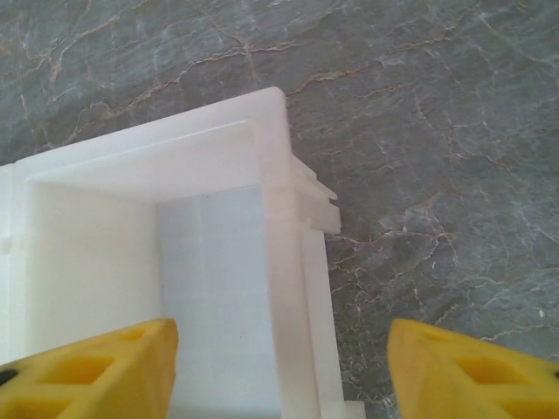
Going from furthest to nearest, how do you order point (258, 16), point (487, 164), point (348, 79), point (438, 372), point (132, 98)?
point (132, 98) → point (258, 16) → point (348, 79) → point (487, 164) → point (438, 372)

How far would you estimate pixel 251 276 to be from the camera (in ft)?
0.601

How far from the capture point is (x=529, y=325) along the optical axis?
0.139 meters

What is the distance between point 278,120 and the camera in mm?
104

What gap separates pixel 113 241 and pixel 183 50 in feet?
0.423

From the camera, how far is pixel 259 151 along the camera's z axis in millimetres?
105

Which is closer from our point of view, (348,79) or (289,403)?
(289,403)

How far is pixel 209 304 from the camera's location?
0.621 ft

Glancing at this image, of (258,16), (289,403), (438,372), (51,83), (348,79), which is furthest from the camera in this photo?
(51,83)

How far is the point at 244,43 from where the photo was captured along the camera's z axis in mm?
203

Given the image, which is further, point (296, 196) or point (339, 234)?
point (339, 234)

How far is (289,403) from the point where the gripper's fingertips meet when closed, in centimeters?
1.9

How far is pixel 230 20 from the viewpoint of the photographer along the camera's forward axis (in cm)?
20.8

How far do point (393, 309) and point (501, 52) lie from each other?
12.7cm

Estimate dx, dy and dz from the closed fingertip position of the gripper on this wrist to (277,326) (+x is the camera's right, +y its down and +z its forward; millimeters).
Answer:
(-2, -1, 3)

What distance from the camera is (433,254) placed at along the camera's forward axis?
0.154 meters

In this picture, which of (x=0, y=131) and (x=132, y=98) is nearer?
(x=132, y=98)

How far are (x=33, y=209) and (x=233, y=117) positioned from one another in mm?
97

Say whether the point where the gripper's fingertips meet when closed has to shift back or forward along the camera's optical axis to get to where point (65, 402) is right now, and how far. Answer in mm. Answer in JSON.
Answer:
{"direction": "back", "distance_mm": 37}

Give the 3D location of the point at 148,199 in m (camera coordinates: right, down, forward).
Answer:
(-0.077, -0.004, 0.193)

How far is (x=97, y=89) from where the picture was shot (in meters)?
0.243

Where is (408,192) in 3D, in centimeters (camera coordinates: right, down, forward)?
(5.9, -0.7, 16.1)

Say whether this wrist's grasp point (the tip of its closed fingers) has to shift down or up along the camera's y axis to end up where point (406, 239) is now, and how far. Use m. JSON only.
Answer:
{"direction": "up", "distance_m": 0.020}

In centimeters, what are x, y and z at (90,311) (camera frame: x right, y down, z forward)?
(-8.9, 4.8, 15.7)

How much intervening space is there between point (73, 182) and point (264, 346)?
0.391 feet

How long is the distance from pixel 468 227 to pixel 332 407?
0.102 m

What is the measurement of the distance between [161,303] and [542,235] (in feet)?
0.638
